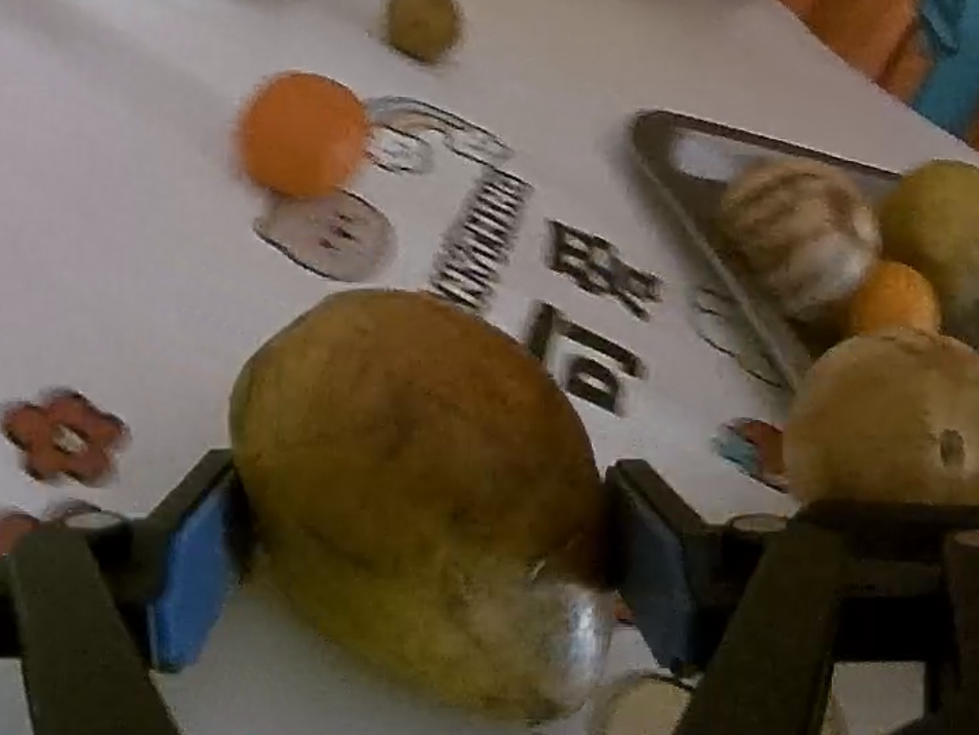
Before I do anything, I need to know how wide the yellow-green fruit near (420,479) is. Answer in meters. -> ~0.048 meters
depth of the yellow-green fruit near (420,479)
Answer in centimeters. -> ~12.7 centimeters
